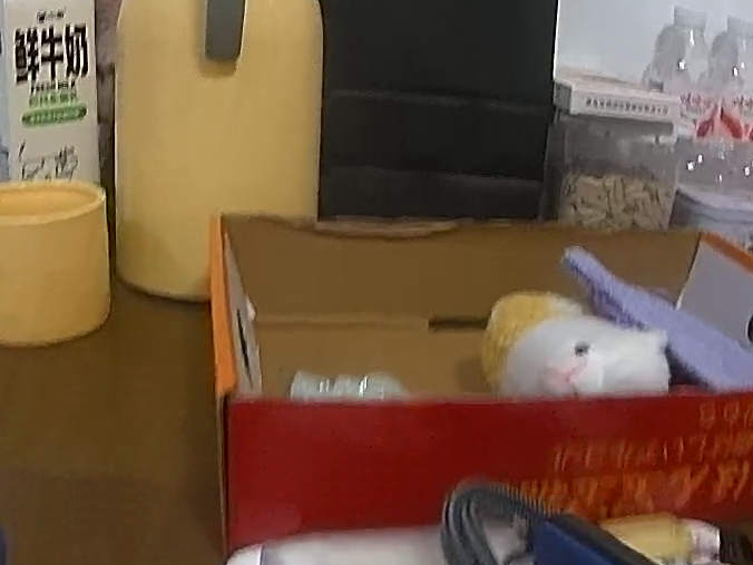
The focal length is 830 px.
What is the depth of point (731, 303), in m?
0.462
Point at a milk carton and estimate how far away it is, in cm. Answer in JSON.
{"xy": [38, 11], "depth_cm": 55.3}
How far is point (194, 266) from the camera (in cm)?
52.6
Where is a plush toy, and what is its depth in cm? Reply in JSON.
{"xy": [545, 343], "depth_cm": 35.0}
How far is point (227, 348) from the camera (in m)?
0.303
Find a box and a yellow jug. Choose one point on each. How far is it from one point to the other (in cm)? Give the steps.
Box: at (329, 299), depth ≈ 49.8 cm
Yellow jug: at (217, 37), depth ≈ 45.8 cm
Difference across the image ≈ 16.3 cm
Depth difference = 49.8 − 45.8 = 4.0 cm
Distance = √(difference across the image² + depth difference²) = √(16.3² + 4.0²) = 16.8 cm
